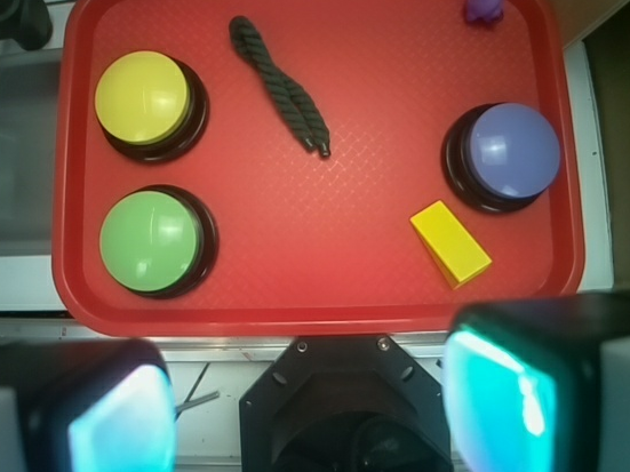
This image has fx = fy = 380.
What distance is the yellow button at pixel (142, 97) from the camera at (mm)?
264 millimetres
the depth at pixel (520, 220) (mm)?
301 millimetres
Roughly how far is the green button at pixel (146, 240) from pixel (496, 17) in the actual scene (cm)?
32.3 centimetres
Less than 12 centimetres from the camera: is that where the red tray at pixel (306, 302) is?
no
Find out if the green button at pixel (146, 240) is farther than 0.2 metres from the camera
yes
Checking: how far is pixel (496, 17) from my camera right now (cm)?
29.2 centimetres
